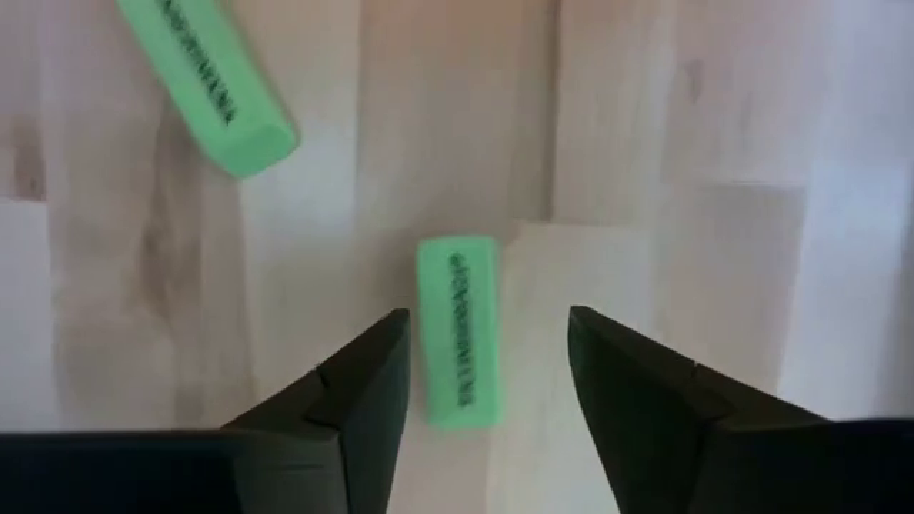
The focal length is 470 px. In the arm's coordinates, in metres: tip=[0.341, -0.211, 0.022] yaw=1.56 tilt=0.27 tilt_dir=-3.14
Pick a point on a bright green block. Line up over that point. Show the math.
Bright green block: at (236, 120)
Going straight down, the gripper lands at: (491, 314)
Gap right in the picture ~ -0.068 m
Gap up in the picture ~ 0.052 m
Picture right, in the arm's axes = (cos(yaw), sin(yaw)) = (cos(1.56), sin(1.56)) = (0.011, 1.000)
Picture up, in the arm's axes = (-sin(yaw), cos(yaw)) = (-1.000, 0.011)
Move = gap right * picture right + gap up * picture up = -0.068 * (0.011, 1.000) + 0.052 * (-1.000, 0.011) = (-0.053, -0.067) m
New position = tip + move = (0.341, -0.211) + (-0.053, -0.067) = (0.288, -0.278) m
Length of the move = sqrt((-0.053)**2 + (-0.067)**2) = 0.085 m
Lined up before moving (within 0.02 m)? 0.085 >= 0.02, so no
